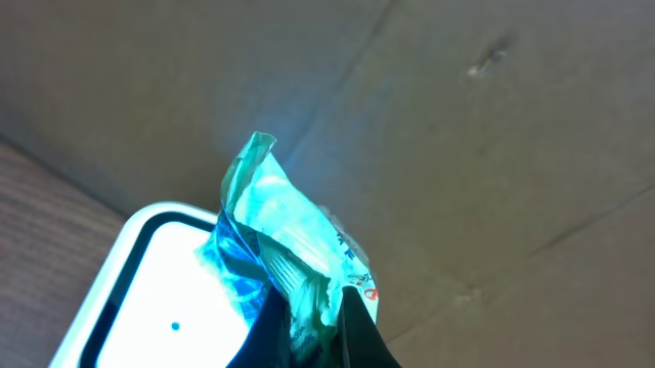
**Tell me the distance from the camera to the surface at (x=136, y=284). Use cm.**
14.1 cm

**The surface at (x=538, y=122) from the surface at (x=136, y=284), distance, in cm?**
18.8 cm

**Judge whether the surface at (x=538, y=122) lies more than 9 cm away from the camera. Reply YES or NO.**
YES

**Can you tell how far the surface at (x=37, y=227) is from the camera, in cm?**
20.4 cm

**Which is farther out, the surface at (x=641, y=177) or the surface at (x=501, y=278)?**
The surface at (x=501, y=278)

